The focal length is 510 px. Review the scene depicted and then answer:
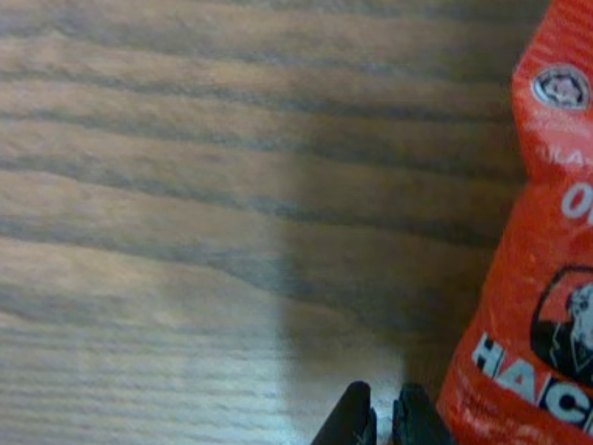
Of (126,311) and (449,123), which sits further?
(126,311)

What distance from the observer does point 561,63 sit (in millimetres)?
91

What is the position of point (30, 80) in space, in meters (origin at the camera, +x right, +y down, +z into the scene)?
(-0.063, -0.034, 0.132)

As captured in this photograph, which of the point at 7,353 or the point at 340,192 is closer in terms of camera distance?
the point at 340,192

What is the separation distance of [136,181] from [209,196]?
1.8cm

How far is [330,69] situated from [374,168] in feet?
0.079

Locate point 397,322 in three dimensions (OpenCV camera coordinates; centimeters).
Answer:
(2.3, 2.3, 11.2)

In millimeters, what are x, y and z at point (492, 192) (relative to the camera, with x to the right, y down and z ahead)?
(43, -7, 105)

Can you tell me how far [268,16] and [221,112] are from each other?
24 millimetres

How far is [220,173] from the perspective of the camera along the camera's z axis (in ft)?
0.398

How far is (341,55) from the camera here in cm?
11.3

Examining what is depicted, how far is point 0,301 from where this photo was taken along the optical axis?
0.451ft

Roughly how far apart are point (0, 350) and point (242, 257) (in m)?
0.068

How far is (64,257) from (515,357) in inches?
4.22

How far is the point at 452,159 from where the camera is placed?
0.107 meters

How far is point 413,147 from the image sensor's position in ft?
0.359

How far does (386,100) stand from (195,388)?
81mm

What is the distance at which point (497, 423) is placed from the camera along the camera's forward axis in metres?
0.079

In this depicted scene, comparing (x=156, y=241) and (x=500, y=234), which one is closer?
(x=500, y=234)

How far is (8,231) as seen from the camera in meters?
0.136

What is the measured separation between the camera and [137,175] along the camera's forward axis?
0.127 m
